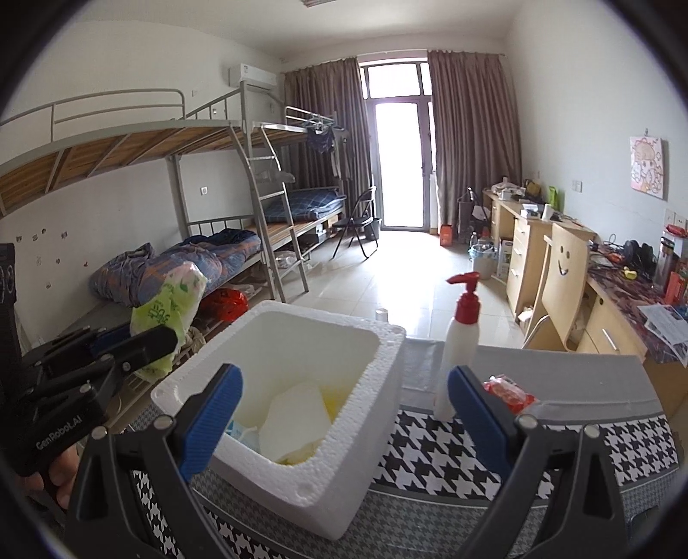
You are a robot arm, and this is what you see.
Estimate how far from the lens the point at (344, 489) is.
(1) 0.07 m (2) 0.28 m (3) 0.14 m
3

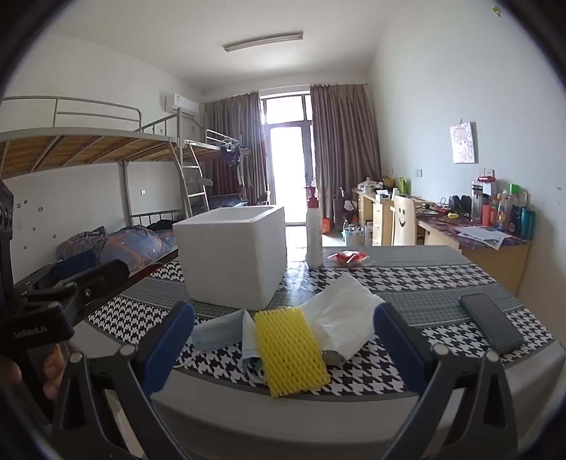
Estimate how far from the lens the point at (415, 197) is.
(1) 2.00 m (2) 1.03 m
1

